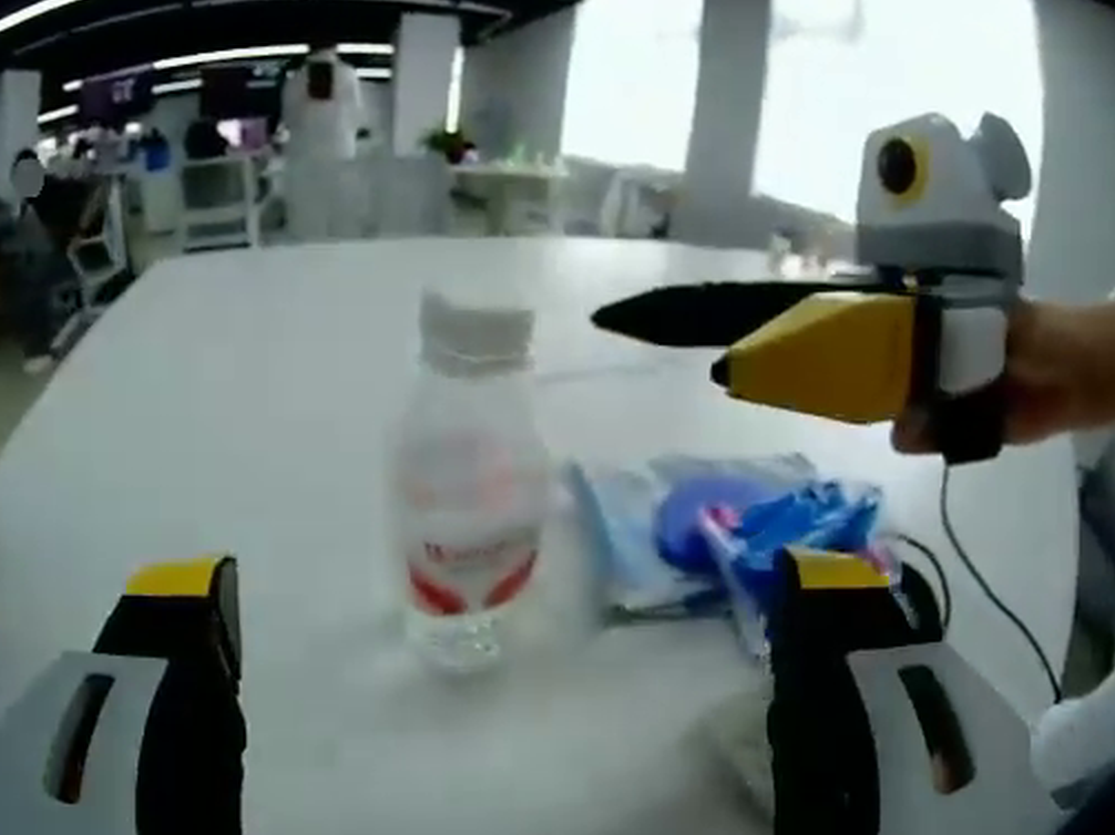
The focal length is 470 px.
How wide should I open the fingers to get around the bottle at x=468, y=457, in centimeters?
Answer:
5.2 centimeters
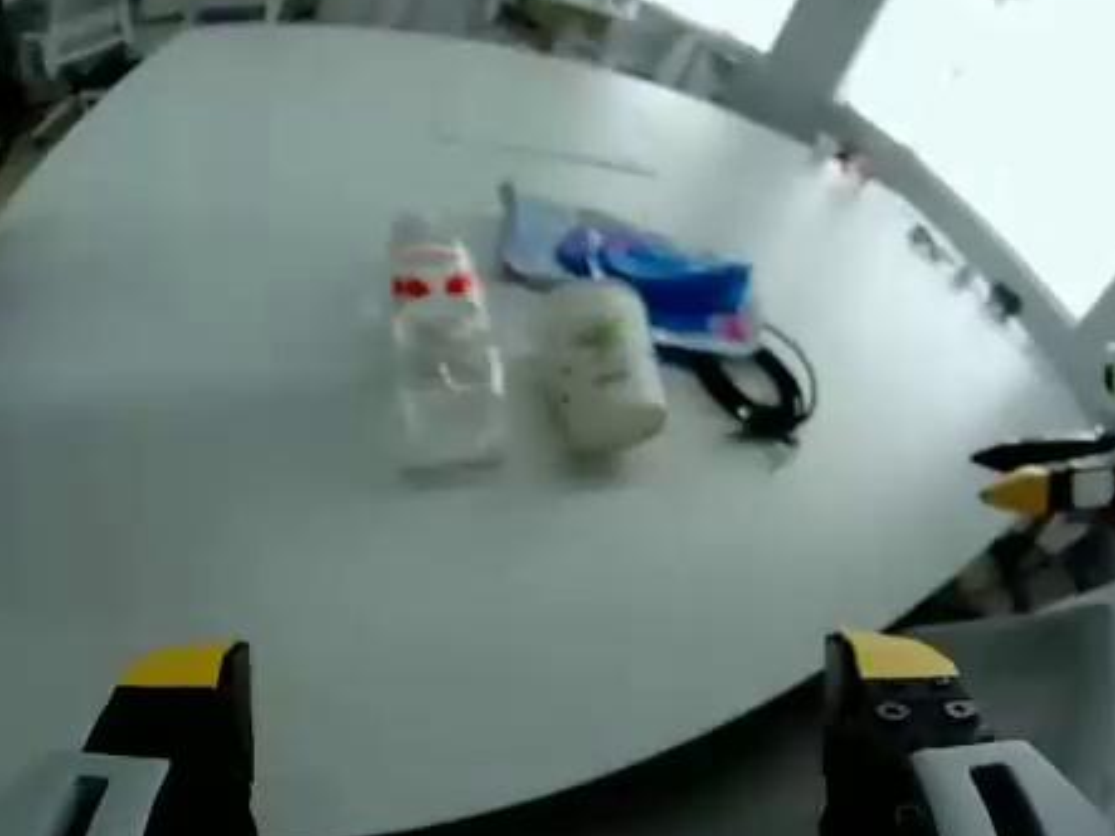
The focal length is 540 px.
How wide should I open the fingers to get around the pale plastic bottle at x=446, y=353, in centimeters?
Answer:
5.4 centimeters
